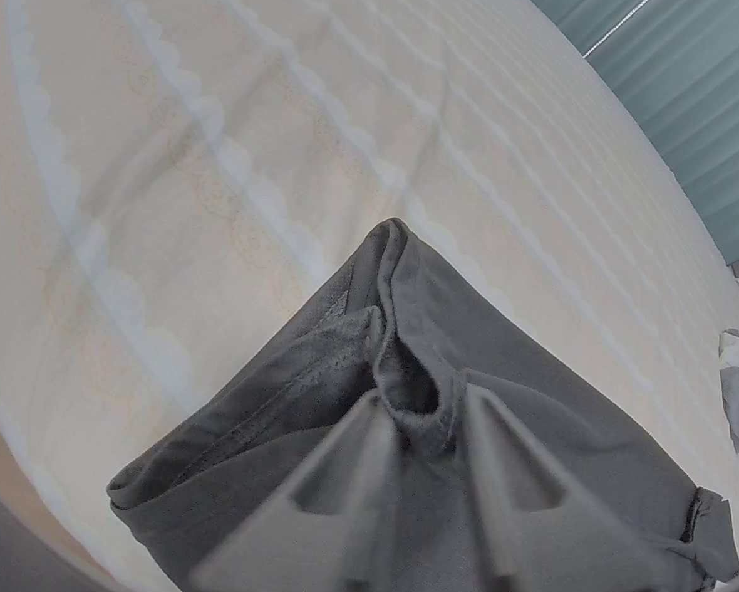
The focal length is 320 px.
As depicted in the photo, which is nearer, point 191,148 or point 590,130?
point 191,148

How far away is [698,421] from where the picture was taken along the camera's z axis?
0.28 metres

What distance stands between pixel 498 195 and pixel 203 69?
22.5cm

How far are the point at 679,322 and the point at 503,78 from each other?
42.8 centimetres

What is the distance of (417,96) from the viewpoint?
22.9 cm

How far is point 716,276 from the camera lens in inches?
24.21

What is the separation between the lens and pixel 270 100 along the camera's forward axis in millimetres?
167

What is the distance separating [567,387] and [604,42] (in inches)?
62.19

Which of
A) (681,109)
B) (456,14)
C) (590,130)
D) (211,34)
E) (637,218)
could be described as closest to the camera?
(211,34)

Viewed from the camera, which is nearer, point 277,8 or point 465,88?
point 277,8

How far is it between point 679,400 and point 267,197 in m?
0.45

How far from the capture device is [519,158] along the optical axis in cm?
26.9

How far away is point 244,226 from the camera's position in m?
0.15

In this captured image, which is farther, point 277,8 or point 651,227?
point 651,227

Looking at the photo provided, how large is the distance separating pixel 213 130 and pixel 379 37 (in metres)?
0.19

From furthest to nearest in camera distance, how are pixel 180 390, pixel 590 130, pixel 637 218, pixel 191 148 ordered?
pixel 590 130 → pixel 637 218 → pixel 191 148 → pixel 180 390

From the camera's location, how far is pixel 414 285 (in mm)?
145

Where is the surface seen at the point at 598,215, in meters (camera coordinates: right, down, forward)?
(0.266, -0.086, 0.313)

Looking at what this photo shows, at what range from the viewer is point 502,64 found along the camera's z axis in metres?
0.35

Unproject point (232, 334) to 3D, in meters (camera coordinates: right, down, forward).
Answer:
(-0.056, 0.017, 0.133)

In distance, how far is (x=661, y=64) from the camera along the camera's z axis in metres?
0.77

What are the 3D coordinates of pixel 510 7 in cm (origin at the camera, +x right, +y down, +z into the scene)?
(34.1, -73.7, 57.3)

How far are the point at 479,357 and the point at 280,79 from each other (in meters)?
0.20
